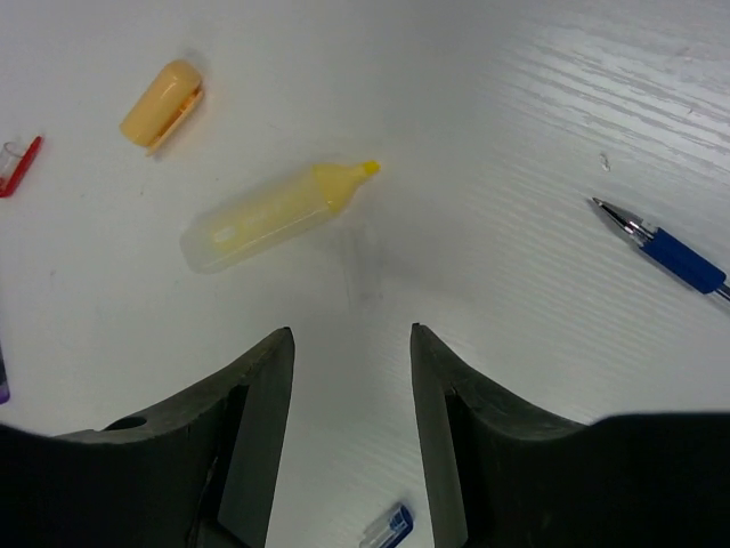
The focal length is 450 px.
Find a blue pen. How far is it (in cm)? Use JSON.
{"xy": [692, 268], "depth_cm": 16.7}
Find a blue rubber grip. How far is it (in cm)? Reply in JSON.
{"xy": [665, 248], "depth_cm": 16.9}
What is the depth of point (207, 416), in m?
0.077
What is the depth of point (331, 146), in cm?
19.8
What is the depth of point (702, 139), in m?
0.164
